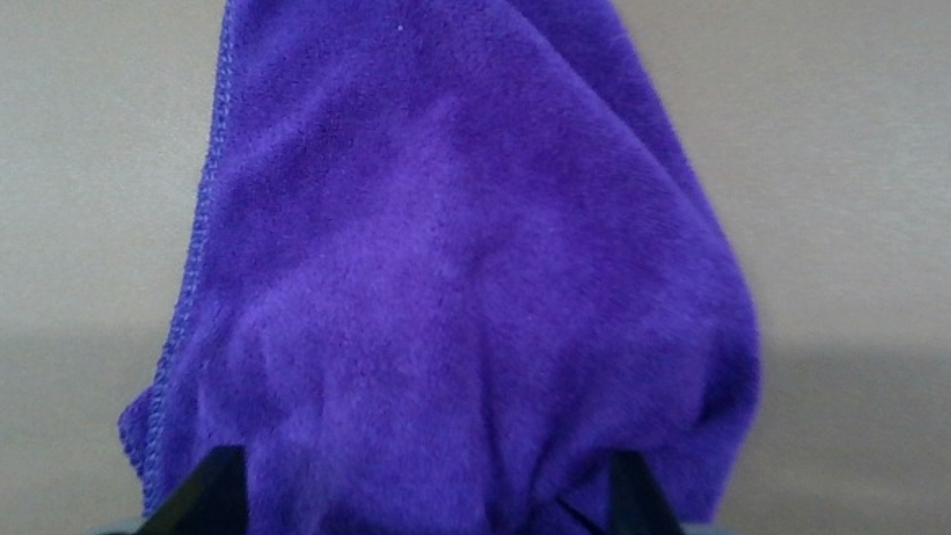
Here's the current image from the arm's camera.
[request] Operator question: how far should I jog the arm left/right and up/down to center on the cloth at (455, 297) in centimeters? Don't use digits.
[reply] right one centimetre, up four centimetres
